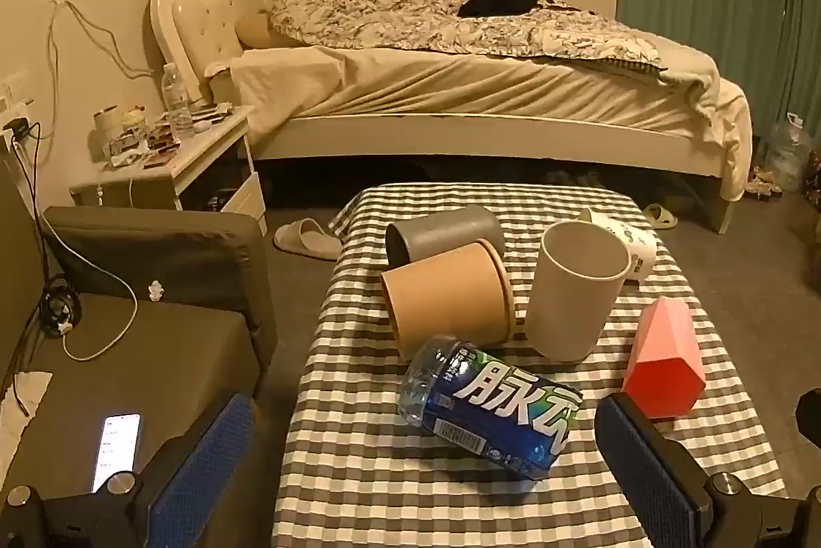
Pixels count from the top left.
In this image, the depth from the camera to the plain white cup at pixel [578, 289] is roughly 281 millimetres.
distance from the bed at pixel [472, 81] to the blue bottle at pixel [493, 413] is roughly 1171 millimetres
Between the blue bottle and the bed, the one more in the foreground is the blue bottle.
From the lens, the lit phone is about 443 millimetres away.
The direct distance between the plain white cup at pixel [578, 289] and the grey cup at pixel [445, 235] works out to 138 millimetres.
